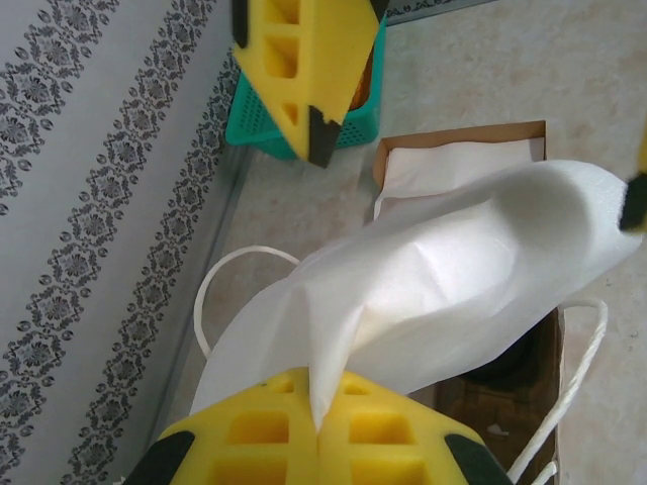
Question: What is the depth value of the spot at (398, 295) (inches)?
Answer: 3.6 in

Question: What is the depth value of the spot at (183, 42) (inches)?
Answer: 26.3 in

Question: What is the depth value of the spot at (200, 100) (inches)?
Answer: 27.8 in

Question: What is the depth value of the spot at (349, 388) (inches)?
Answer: 3.2 in

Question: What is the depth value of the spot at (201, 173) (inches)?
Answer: 28.2 in

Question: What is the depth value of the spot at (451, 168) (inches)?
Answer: 20.7 in

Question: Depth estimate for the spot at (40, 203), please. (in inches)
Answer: 19.4 in

